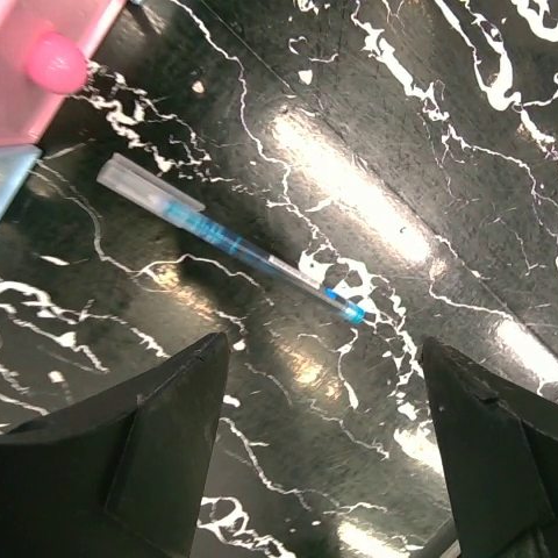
(1) How far must I translate sideways so my jaws align with the blue pen @ column 122, row 174?
Solution: Left by 9.0 cm
(2) How far to go forward till I'm level with the blue pen @ column 122, row 174?
Solution: Roughly 8.0 cm
(3) I'm aiming for the pink bin @ column 6, row 109: left or right from here?
Solution: Left
